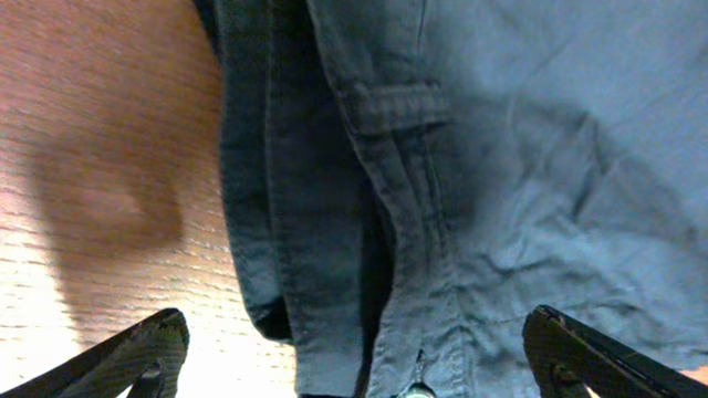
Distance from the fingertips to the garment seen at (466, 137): 10.3 cm.
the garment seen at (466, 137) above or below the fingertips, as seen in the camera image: Above.
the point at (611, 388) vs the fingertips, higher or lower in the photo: Lower.
